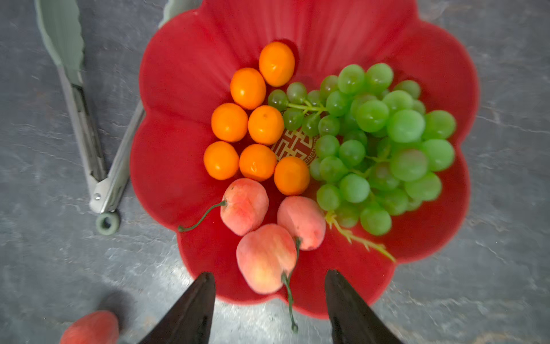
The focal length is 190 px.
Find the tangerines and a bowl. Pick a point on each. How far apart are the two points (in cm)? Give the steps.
Tangerines: pixel (265, 125), depth ≈ 16.3 cm
Bowl: pixel (184, 74), depth ≈ 16.6 cm
Difference in the image plane ≈ 8.0 cm
Depth difference = 16.6 - 16.3 = 0.3 cm
Total distance = sqrt(difference in the image plane^2 + depth difference^2) = sqrt(8.0^2 + 0.3^2) = 8.0 cm
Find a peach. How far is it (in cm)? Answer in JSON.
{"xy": [263, 259], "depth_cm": 12.7}
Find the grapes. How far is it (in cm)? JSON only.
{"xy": [386, 134], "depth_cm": 12.7}
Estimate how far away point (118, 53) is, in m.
0.208
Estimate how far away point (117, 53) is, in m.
0.208
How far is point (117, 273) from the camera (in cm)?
20.3
